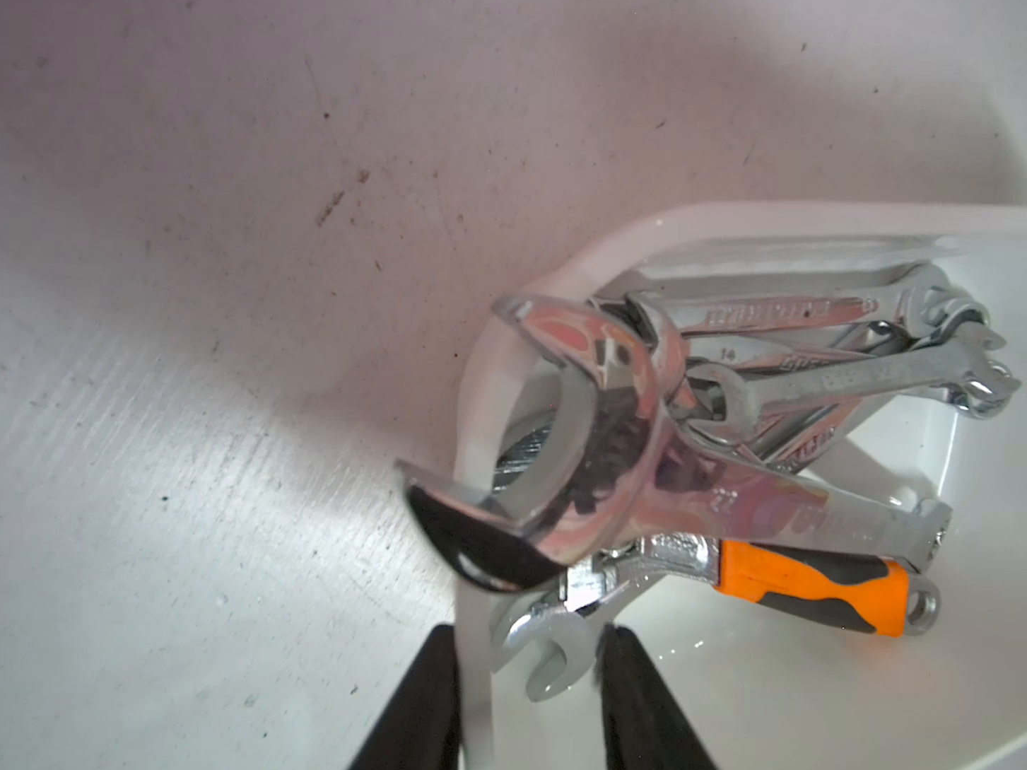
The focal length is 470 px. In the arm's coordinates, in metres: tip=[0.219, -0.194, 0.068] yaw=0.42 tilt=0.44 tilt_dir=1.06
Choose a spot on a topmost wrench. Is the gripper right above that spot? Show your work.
Topmost wrench: pixel (904, 302)
Where the gripper would land: (464, 520)
Error right in the image: about 0.159 m
Error up in the image: about 0.062 m
Image right, in the arm's axes = (cos(yaw), sin(yaw)) = (cos(0.42), sin(0.42)) = (0.913, 0.408)
Image up, in the arm's axes = (-sin(yaw), cos(yaw)) = (-0.408, 0.913)
Move = error right * image right + error up * image up = 0.159 * (0.913, 0.408) + 0.062 * (-0.408, 0.913) = (0.120, 0.121) m
Target = tip + move = (0.219, -0.194) + (0.120, 0.121) = (0.339, -0.073) m
Distance to move = sqrt(0.120^2 + 0.121^2) = 0.170 m
Lined up (within 0.02 m)? 0.170 >= 0.02, so no
